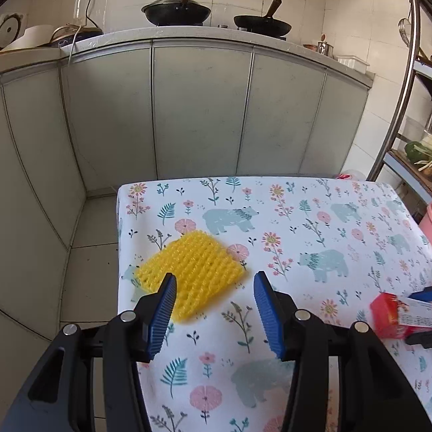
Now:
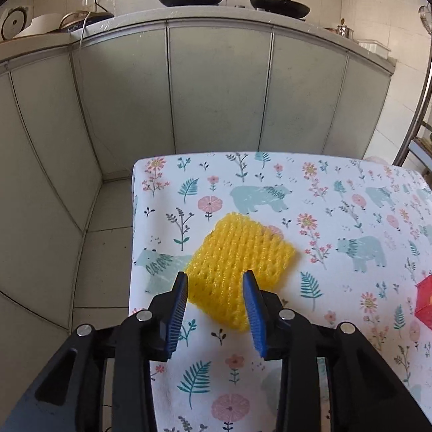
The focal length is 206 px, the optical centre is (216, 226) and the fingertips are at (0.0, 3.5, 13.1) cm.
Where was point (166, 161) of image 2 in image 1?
[147, 187]
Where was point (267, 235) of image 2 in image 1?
[221, 253]
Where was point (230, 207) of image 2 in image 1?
[202, 228]
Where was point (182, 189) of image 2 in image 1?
[161, 212]
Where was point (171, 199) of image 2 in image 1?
[152, 222]
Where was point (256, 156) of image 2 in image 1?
[227, 181]
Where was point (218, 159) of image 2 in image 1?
[193, 184]
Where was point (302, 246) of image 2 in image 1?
[266, 261]
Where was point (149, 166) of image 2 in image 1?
[132, 191]
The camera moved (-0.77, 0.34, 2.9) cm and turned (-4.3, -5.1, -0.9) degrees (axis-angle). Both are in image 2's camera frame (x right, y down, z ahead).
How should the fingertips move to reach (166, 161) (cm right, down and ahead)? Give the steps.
Same point in image 1: (147, 187)
Lens distortion: too large to triangulate
Depth by eye ≈ 21.2 cm
Right of the camera ≈ -5.5 cm
Down from the camera ≈ -7.0 cm
Offset = (right, down, depth) - fingertips = (-5.5, -7.0, 21.2) - (0.0, 3.5, 13.1) = (-5.5, -10.5, 8.1) cm
Between the fingers? no
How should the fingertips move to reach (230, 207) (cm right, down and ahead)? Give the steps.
Same point in image 1: (202, 228)
Lens distortion: too large to triangulate
Depth by eye ≈ 18.8 cm
Right of the camera = (x - centre x) · depth / focal length = (230 - 216) · 18.8 / 206 = 1.3 cm
Down from the camera = (y - centre y) · depth / focal length = (207 - 226) · 18.8 / 206 = -1.7 cm
Offset = (right, down, depth) - fingertips = (1.3, -1.7, 18.8) - (0.0, 3.5, 13.1) = (1.3, -5.2, 5.7) cm
Between the fingers? no
